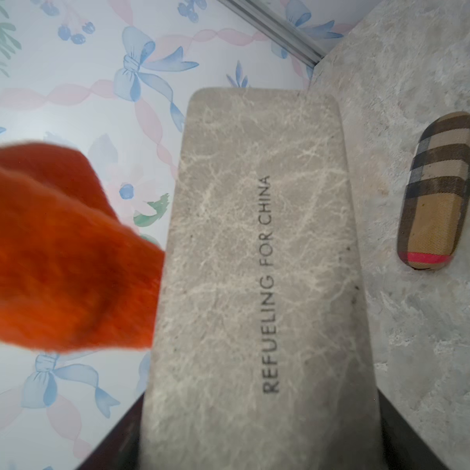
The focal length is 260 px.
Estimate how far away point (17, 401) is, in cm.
44.4
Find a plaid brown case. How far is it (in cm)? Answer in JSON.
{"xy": [439, 188], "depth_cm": 26.7}
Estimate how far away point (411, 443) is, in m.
0.073
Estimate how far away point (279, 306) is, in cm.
7.6
